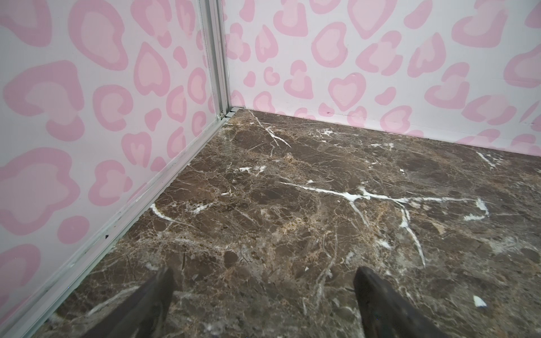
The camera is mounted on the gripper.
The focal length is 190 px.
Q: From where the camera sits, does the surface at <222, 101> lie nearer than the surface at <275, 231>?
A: No
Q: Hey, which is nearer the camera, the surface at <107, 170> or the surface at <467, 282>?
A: The surface at <467, 282>
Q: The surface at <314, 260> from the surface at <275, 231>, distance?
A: 0.052 m
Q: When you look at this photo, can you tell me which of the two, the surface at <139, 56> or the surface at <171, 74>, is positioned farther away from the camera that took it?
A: The surface at <171, 74>
